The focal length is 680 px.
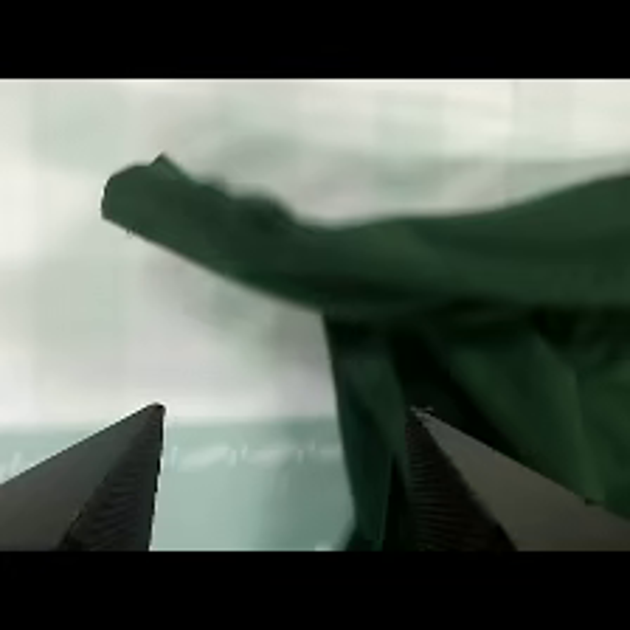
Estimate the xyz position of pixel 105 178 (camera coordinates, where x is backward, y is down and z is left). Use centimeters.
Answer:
(-29.3, -6.4, 8.2)

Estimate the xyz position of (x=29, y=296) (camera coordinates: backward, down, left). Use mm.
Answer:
(-288, -13, 112)

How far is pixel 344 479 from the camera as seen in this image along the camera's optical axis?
35.0cm

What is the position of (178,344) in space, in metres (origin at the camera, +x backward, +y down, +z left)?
(-0.311, 0.009, 0.053)

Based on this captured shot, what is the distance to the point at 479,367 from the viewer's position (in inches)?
14.23

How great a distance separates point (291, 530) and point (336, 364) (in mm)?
88

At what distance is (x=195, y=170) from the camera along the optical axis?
1.000 ft

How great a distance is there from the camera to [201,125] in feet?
0.995

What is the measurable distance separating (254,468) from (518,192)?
0.202 meters

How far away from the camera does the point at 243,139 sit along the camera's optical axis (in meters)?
0.310

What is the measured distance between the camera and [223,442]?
0.325 metres

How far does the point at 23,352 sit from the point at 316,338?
5.30 inches

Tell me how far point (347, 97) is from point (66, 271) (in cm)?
15.5

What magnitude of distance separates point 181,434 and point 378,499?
0.365 ft

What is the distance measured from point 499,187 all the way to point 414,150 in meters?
0.054

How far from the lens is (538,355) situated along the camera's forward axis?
36.7 centimetres

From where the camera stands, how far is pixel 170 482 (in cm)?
31.9

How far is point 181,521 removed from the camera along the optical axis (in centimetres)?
32.4
